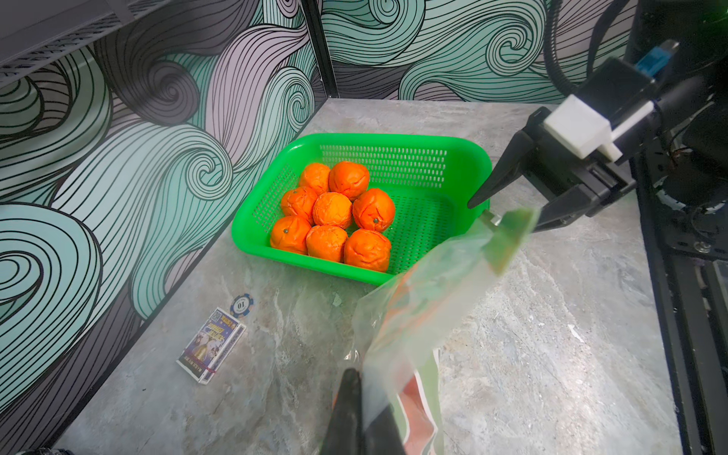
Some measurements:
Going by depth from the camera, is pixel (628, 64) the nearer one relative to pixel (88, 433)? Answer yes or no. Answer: Yes.
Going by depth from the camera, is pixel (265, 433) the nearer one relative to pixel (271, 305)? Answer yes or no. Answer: Yes.
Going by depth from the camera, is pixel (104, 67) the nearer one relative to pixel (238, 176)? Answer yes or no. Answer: Yes.
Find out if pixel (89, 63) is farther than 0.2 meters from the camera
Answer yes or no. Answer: Yes.
